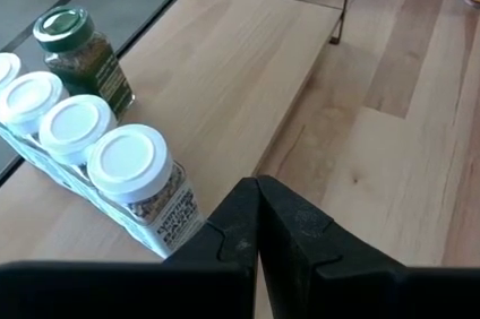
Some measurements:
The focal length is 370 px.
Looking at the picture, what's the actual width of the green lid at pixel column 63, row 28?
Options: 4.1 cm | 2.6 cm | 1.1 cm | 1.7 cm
4.1 cm
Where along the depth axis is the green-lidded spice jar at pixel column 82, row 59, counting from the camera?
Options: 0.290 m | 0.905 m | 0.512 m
0.290 m
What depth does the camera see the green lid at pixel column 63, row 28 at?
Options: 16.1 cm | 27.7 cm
27.7 cm
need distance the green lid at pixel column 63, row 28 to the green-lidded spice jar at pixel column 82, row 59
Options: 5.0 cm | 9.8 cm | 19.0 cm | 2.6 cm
2.6 cm
